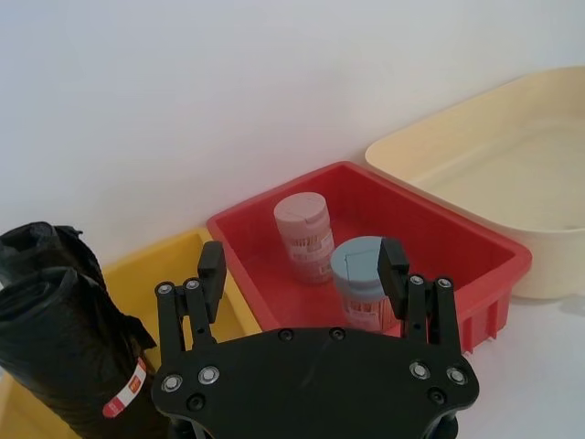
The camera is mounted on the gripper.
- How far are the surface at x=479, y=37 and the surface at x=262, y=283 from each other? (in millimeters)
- 437 mm
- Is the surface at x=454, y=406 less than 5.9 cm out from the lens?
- no
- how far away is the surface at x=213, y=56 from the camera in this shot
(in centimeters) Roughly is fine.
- 34 cm
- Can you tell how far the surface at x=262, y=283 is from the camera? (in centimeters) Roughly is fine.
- 40 cm
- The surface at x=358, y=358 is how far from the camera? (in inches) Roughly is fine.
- 4 in
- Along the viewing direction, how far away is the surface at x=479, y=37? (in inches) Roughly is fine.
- 19 in
